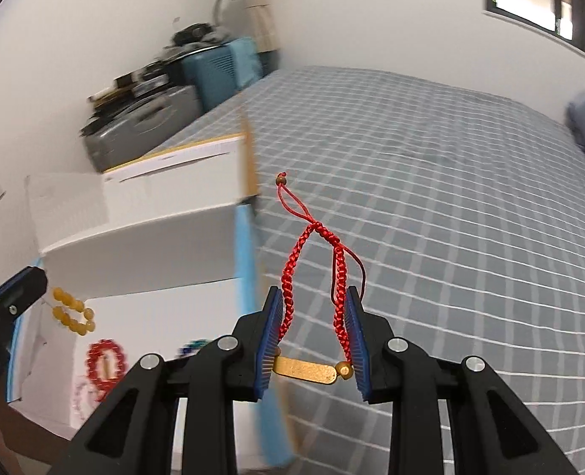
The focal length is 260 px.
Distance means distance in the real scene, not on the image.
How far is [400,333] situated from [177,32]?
4.237 ft

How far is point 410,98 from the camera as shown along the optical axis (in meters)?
0.763

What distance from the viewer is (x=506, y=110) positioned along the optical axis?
2.099ft

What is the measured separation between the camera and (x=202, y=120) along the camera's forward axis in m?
0.811

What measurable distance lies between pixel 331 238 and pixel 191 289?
25.9 cm

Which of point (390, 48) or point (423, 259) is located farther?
point (390, 48)

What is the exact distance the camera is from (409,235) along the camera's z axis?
0.360 m

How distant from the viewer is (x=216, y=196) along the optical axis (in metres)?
0.470

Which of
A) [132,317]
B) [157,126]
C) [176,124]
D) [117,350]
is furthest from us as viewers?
[176,124]

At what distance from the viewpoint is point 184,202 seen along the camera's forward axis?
0.468 meters

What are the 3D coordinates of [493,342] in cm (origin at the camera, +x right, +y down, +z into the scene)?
(23.2, 12.7, 22.0)

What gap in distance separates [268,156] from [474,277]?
483mm

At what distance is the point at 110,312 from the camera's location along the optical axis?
0.311 meters

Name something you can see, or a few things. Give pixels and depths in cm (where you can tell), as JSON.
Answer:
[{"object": "grey checked bed", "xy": [457, 231], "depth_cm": 35.5}, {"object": "red bead bracelet", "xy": [104, 364]}, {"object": "gold bar", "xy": [307, 370], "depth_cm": 10.3}, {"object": "red braided cord bracelet", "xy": [309, 269]}, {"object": "white box", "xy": [140, 248], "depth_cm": 27.3}]

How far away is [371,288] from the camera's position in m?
0.305

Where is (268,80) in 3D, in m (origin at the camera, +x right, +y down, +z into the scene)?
(-0.122, -0.689, 0.998)

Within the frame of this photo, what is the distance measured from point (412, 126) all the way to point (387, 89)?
0.928ft

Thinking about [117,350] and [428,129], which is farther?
[428,129]
